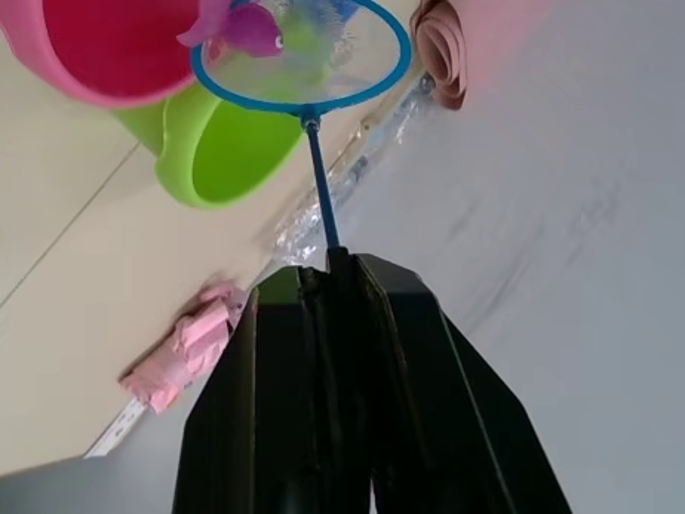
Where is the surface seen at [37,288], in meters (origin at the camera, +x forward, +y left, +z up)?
(0.366, 0.199, -0.021)

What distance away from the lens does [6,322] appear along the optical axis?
0.363m

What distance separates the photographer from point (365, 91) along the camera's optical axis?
0.627 ft

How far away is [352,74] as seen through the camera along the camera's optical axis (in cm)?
19.2

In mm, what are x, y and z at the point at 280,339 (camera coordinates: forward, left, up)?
(69, 7, -10)

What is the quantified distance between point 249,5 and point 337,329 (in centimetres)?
15.1

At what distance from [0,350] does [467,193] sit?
56.1cm

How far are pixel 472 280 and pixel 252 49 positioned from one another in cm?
59.0

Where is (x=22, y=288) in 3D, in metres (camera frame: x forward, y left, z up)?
(0.354, 0.202, -0.020)

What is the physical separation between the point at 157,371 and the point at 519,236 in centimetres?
46.0

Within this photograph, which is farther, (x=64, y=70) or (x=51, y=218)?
(x=51, y=218)

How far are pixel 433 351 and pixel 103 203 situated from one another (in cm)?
34.1

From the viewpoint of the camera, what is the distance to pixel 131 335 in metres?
0.547

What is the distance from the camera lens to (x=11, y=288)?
1.129 ft

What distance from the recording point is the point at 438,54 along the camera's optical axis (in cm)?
64.4

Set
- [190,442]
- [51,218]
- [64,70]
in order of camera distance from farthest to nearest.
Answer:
[51,218], [64,70], [190,442]

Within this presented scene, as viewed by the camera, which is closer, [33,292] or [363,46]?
[363,46]

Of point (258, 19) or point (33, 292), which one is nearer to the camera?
point (258, 19)

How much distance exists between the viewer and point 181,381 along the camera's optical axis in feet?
2.109

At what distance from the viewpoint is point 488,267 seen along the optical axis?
74.0 centimetres

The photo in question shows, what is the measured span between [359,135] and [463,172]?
149 millimetres

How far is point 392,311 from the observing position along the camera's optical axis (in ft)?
0.239

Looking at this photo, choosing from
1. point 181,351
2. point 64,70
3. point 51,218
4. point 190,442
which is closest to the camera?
point 190,442
